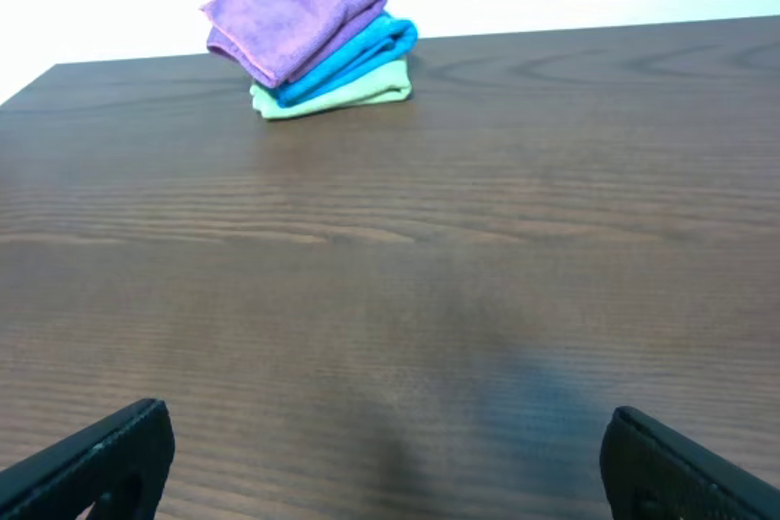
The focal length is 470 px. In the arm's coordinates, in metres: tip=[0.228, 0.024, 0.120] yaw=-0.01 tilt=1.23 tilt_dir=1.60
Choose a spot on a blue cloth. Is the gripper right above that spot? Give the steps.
Blue cloth: at (387, 36)
Going straight down, the gripper lands: below the picture
Gap right in the picture ≈ -0.006 m
Gap up in the picture ≈ 0.418 m
Picture right, in the arm's axes = (cos(yaw), sin(yaw)) = (cos(-0.01), sin(-0.01)) = (1.000, -0.010)
Picture up, in the arm's axes = (-sin(yaw), cos(yaw)) = (0.010, 1.000)
Move = gap right * picture right + gap up * picture up = -0.006 * (1.000, -0.010) + 0.418 * (0.010, 1.000) = (-0.002, 0.418) m
New position = tip + move = (0.228, 0.024) + (-0.002, 0.418) = (0.226, 0.442) m
Length of the move = sqrt((-0.002)^2 + 0.418^2) = 0.418 m
Lined up (within 0.02 m)? 0.418 >= 0.02, so no
